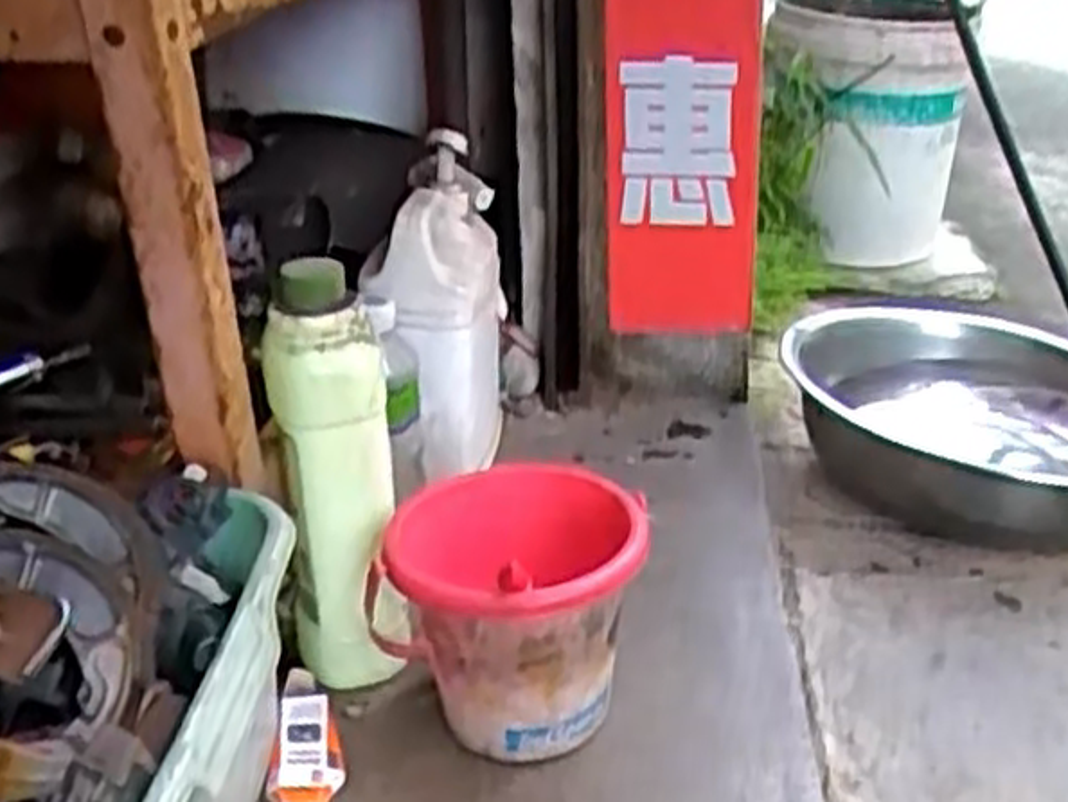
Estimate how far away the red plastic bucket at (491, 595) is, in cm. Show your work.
Edge pixels: (507, 463), (507, 763)
Physical span ~ 17.7 cm
Span in pixels = 763 - 463 = 300 px
Focal length ~ 1240 px
Distance from the camera = focal length * physical span / span in pixels = 1240 * 17.7 / 300 = 73.2 cm
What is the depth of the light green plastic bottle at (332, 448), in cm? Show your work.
Edge pixels: (310, 258), (362, 689)
Physical span ~ 25.8 cm
Span in pixels = sqrt((362 - 310)**2 + (689 - 258)**2) = 434 px
Distance from the camera = focal length * physical span / span in pixels = 1240 * 25.8 / 434 = 73.7 cm
